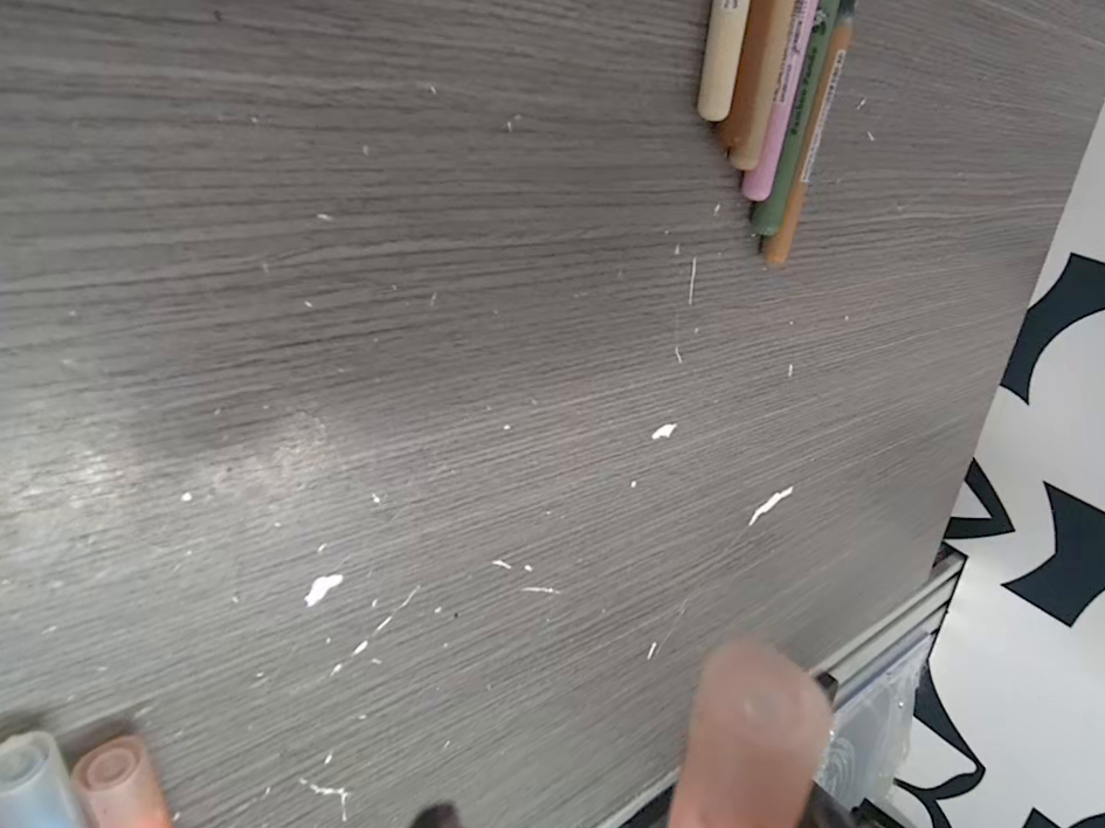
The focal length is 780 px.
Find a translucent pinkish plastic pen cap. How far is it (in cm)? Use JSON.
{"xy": [730, 826], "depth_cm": 8.8}
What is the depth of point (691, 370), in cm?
29.9
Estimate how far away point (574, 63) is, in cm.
20.9
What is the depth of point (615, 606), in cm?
32.5
